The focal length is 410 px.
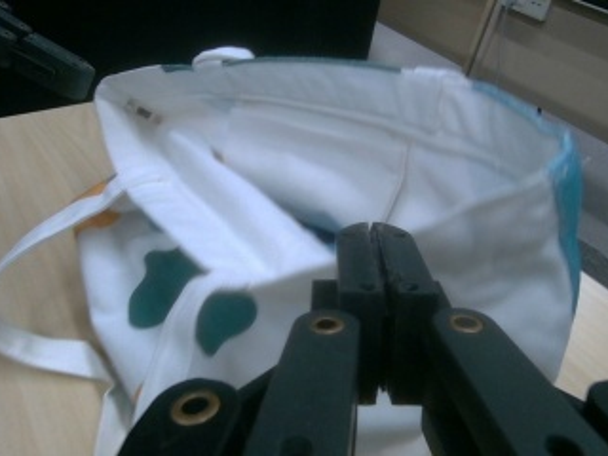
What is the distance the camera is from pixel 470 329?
66 millimetres

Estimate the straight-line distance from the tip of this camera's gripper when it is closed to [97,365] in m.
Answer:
0.278

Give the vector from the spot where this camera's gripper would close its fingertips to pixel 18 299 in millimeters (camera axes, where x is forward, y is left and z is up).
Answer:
(239, 248, -52)

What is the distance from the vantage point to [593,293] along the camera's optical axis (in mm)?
421

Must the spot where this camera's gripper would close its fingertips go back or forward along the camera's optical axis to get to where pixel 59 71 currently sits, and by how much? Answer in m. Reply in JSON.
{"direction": "forward", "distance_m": 0.177}

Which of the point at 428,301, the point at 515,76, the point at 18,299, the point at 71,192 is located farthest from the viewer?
the point at 515,76

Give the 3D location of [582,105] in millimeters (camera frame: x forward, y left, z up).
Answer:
(1558, -1106, 487)

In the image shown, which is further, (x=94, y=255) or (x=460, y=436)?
(x=94, y=255)

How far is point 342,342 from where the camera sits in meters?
0.064

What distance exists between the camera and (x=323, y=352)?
2.46 inches

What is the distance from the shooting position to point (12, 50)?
0.285 m

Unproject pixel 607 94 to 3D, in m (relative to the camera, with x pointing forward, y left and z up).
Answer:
(1.478, -1.148, 0.508)

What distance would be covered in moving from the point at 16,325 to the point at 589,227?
1993mm

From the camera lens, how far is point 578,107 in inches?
61.94

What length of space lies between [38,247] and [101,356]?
13.7 centimetres

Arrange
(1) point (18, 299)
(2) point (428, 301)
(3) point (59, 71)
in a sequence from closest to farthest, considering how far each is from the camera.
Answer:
(2) point (428, 301) → (3) point (59, 71) → (1) point (18, 299)

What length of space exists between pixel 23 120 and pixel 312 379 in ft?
1.987

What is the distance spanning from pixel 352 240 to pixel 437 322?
36mm

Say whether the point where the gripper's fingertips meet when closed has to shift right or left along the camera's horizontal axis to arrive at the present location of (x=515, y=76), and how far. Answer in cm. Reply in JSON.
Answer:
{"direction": "right", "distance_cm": 90.5}

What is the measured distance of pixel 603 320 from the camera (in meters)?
0.396

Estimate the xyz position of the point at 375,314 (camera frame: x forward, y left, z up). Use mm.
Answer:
(76, -13, -16)

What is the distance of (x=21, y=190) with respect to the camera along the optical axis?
441 mm

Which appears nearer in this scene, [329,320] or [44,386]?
[329,320]

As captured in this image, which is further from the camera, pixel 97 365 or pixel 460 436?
pixel 97 365

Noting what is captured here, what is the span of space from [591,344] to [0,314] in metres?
0.514

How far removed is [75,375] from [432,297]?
31.4 cm

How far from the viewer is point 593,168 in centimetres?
204.6
